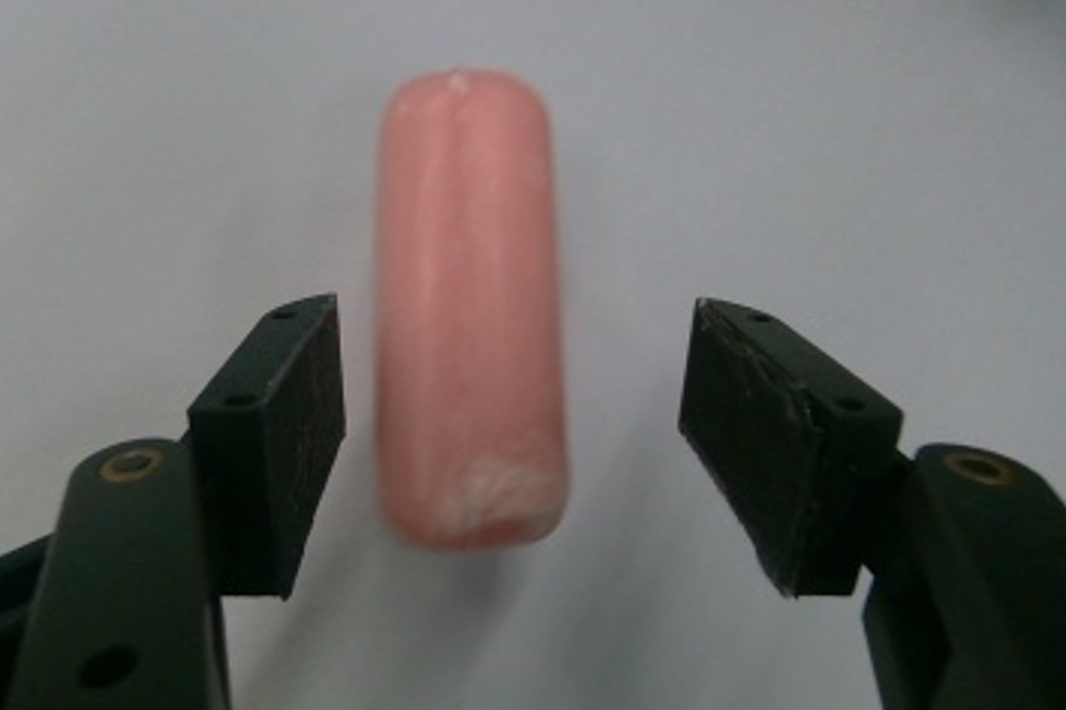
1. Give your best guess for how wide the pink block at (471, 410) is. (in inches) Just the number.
1.1
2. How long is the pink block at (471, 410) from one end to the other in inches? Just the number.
2.9
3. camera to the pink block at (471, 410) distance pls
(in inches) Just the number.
3.7
